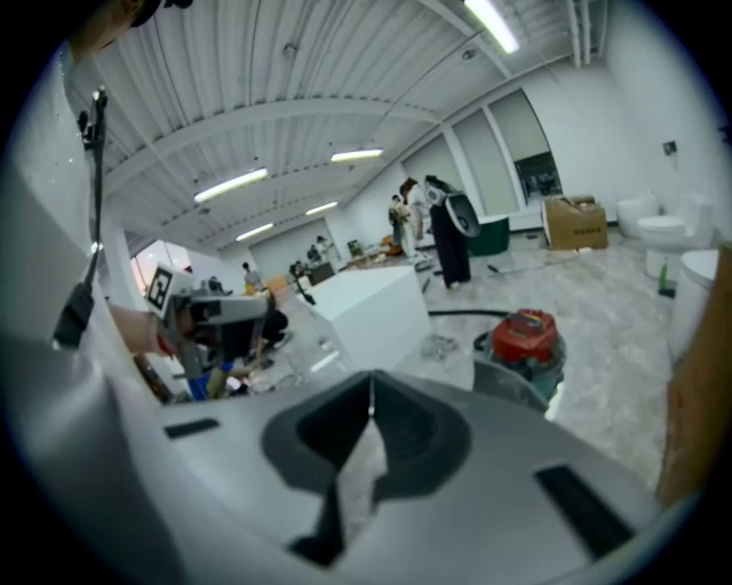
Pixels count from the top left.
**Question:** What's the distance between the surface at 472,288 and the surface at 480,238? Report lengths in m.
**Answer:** 1.09

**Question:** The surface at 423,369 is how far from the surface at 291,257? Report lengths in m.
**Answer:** 6.36

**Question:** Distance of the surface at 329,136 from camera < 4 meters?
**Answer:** Yes

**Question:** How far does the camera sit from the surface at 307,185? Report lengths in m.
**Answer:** 4.26

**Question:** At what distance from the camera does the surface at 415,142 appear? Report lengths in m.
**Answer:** 3.52

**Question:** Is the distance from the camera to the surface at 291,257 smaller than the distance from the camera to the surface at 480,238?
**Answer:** No

